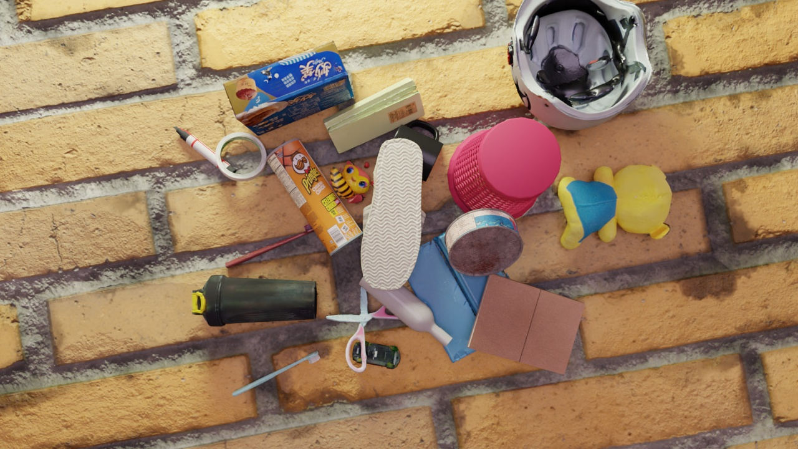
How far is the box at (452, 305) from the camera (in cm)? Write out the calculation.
Edges: (419, 250), (474, 351)
Actual size across the line of sight ≈ 21.5 cm
Apparent size = √((474 - 419)² + (351 - 250)²) = 115 px
Focal length ≈ 570 px
Depth = focal length × actual size / apparent size = 570 × 21.5 / 115 = 106.6 cm
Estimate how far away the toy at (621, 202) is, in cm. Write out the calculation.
Edges: (558, 198), (671, 198)
Actual size across the line of sight ≈ 21.2 cm
Apparent size = 671 - 558 = 113 px
Depth = focal length × actual size / apparent size = 570 × 21.2 / 113 = 106.9 cm
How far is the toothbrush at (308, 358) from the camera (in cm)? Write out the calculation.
Edges: (234, 396), (319, 354)
Actual size across the line of sight ≈ 18.0 cm
Apparent size = √((319 - 234)² + (396 - 354)²) = 95 px
Depth = focal length × actual size / apparent size = 570 × 18.0 / 95 = 108.0 cm
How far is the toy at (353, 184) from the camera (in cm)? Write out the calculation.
Edges: (331, 169), (366, 193)
Actual size across the line of sight ≈ 8.0 cm
Apparent size = √((366 - 331)² + (193 - 169)²) = 42 px
Depth = focal length × actual size / apparent size = 570 × 8.0 / 42 = 108.6 cm
